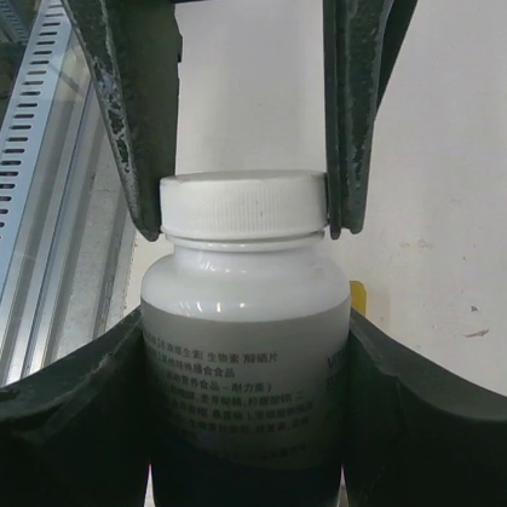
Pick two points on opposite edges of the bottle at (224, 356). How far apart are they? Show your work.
Real span: about 4.4 cm
Opposite edges: (147, 356), (345, 356)
Span in pixels = 345 - 147 = 198 px
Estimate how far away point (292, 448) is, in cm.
10.0
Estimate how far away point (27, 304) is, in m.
0.32
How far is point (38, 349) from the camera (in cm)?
31.2
